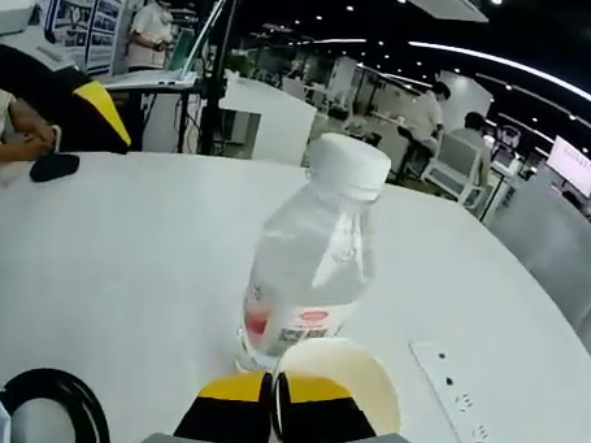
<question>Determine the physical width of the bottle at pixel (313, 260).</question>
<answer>59 mm</answer>
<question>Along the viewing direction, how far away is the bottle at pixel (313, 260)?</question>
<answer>125 mm</answer>
